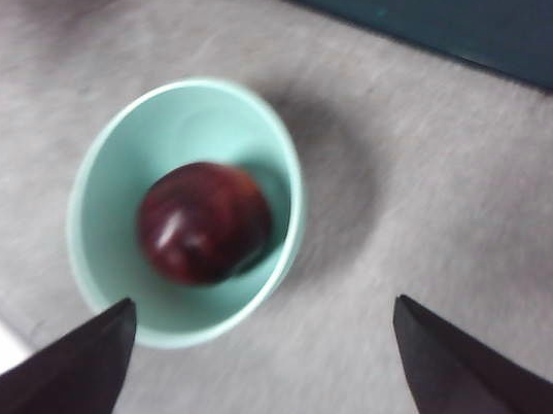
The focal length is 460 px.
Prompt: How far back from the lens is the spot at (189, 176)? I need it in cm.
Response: 21.4 cm

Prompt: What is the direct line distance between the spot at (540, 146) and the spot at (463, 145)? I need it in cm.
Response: 3.1 cm

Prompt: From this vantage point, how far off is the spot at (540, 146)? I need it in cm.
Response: 21.2 cm

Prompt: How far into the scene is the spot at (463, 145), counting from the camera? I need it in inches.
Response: 8.8 in

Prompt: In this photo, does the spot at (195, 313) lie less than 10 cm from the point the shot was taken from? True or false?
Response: False

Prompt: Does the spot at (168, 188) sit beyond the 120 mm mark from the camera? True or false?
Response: True

